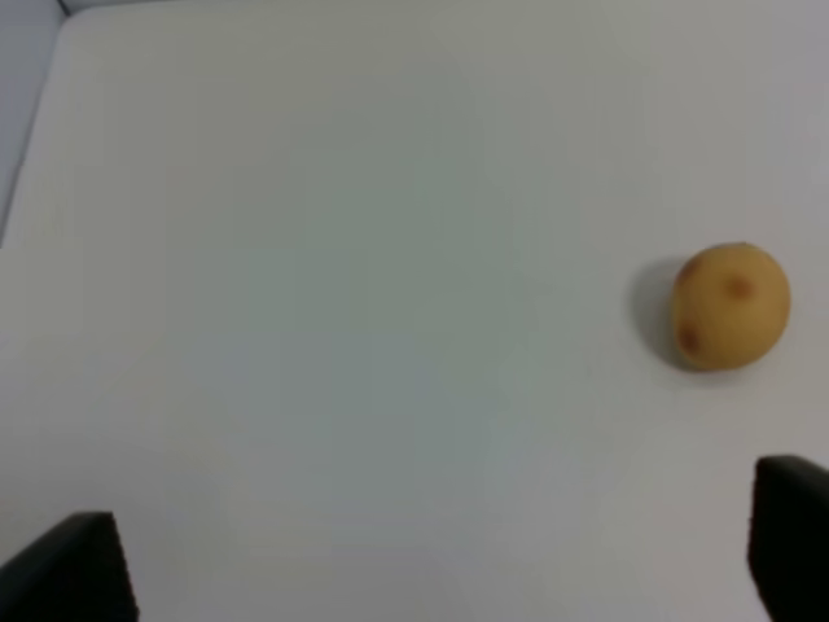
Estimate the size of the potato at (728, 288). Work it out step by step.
Real size ≈ 6.8 cm
Opposite edges: (726, 244), (733, 368)
Apparent size = √((733 − 726)² + (368 − 244)²) = 124 px
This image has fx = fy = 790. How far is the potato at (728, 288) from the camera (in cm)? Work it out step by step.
Distance from the camera = focal length × real size ÷ apparent size = 790 × 6.8 ÷ 124 = 43.3 cm
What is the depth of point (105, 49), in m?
0.63
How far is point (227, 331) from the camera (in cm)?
48.3
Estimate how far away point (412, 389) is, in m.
0.45
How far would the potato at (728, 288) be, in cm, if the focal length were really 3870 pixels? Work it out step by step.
Distance from the camera = focal length × real size ÷ apparent size = 3870 × 6.8 ÷ 124 = 212.2 cm
